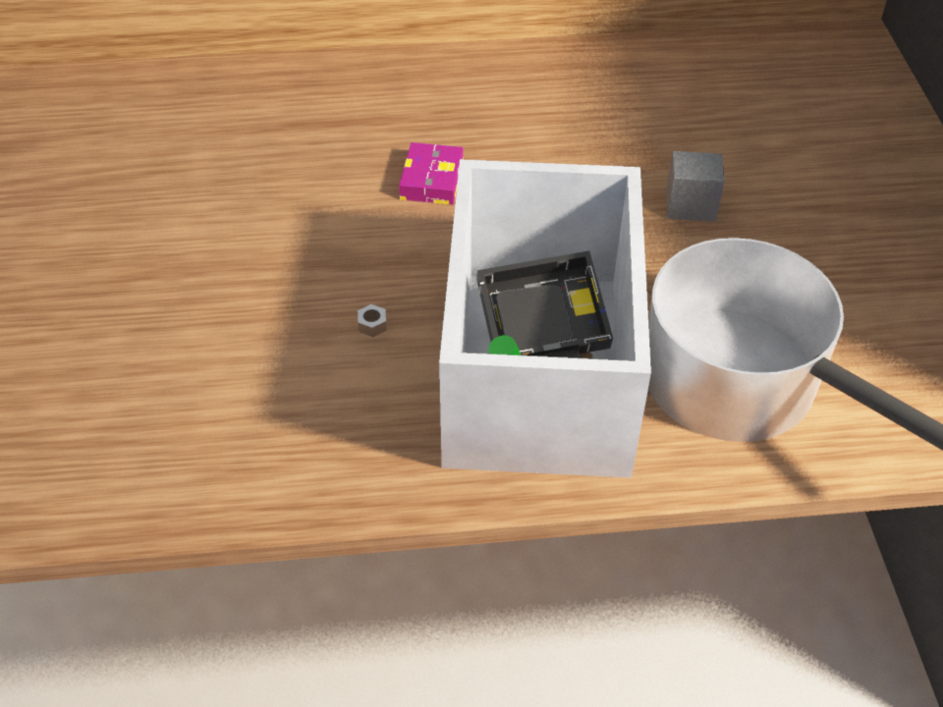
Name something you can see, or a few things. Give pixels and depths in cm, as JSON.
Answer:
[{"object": "pot", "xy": [752, 331], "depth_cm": 139.1}, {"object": "nut", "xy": [371, 326], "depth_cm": 137.5}]

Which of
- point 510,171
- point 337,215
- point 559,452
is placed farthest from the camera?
point 337,215

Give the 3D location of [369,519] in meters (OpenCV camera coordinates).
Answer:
(-0.104, 0.170, 1.221)

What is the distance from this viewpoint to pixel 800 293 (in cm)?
134.0

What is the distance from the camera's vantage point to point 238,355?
136.7 cm

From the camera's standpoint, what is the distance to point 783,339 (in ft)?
4.54

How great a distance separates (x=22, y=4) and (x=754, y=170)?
3.378 feet

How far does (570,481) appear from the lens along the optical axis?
1.25 metres

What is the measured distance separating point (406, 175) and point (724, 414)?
53.5cm

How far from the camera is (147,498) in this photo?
1.24 metres

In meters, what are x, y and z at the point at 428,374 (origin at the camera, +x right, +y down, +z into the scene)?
(-0.048, 0.024, 1.350)

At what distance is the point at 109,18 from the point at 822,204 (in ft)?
3.33

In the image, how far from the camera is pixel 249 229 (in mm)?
1506

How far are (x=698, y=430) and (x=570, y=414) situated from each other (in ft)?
0.61

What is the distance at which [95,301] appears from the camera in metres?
1.42

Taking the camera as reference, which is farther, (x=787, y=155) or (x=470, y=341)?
(x=787, y=155)

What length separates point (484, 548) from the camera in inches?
77.74

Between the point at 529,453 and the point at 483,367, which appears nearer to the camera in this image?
the point at 483,367
